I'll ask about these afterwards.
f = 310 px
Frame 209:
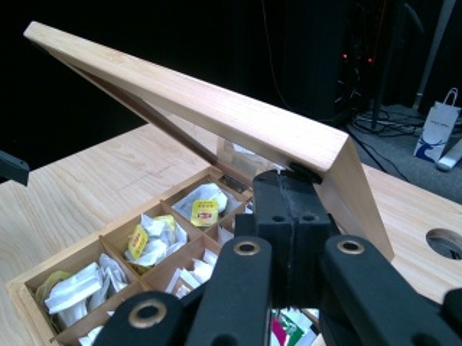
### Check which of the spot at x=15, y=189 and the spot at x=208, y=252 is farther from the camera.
the spot at x=15, y=189

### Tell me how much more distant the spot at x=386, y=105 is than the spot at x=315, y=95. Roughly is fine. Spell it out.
four hundred forty-six millimetres

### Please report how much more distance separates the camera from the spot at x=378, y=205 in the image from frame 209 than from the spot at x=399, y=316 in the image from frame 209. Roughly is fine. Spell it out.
three hundred seventy-eight millimetres

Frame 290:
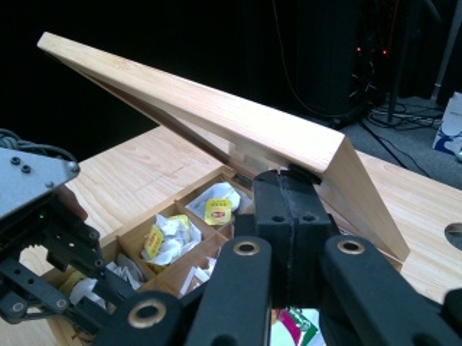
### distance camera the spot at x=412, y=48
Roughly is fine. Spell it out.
one thousand eight hundred forty-eight millimetres

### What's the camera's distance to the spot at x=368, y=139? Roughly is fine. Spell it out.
one thousand seven hundred five millimetres

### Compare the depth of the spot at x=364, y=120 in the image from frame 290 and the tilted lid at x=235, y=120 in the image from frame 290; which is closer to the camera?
the tilted lid at x=235, y=120 in the image from frame 290

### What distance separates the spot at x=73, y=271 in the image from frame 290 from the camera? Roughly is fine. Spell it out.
two hundred ninety-seven millimetres

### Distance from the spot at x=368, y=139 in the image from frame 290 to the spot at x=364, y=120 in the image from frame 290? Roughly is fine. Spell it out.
two hundred twelve millimetres

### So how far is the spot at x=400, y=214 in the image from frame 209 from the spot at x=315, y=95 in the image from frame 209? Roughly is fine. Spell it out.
one thousand three hundred fifty-five millimetres

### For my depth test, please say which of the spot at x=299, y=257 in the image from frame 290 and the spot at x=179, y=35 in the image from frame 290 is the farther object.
the spot at x=179, y=35 in the image from frame 290

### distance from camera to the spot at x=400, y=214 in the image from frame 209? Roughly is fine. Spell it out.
four hundred eleven millimetres

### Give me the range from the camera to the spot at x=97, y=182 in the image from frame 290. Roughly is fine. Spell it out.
five hundred eighteen millimetres

